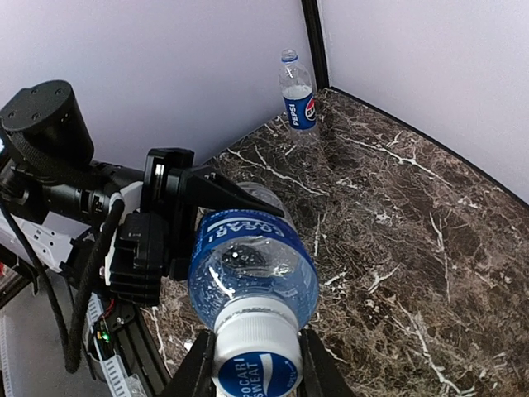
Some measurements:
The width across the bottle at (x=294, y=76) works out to 2.2 inches.
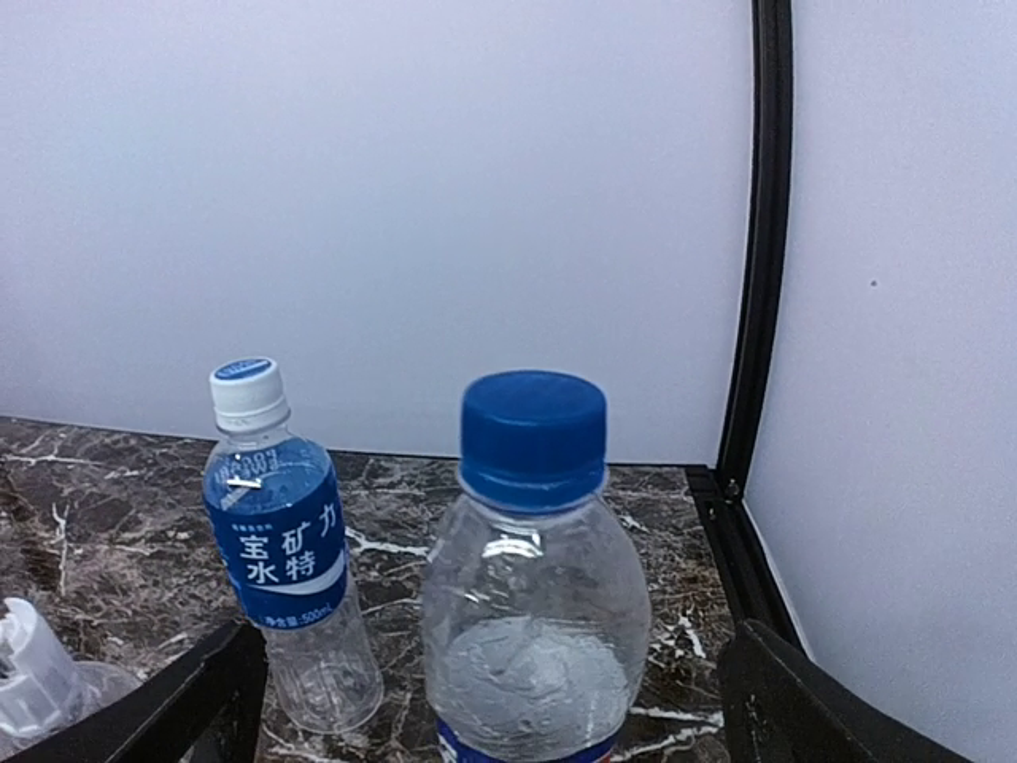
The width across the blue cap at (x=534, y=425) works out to 1.1 inches.
